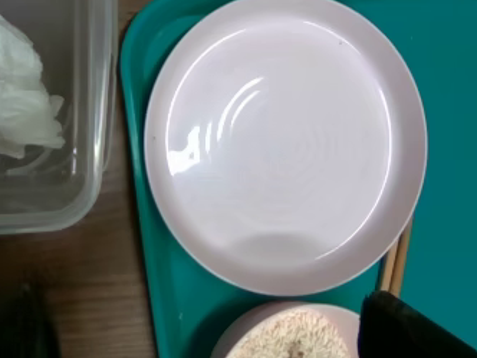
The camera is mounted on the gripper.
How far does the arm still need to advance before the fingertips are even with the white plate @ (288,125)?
about 0.206m
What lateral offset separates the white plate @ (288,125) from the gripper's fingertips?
right: 0.056m
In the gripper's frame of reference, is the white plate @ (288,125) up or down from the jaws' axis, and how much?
down: 0.051m
